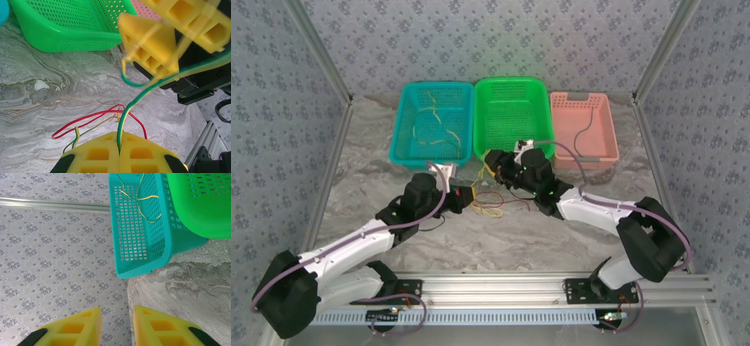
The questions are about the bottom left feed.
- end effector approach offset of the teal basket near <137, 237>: 14 in
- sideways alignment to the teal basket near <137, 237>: right: 3 in
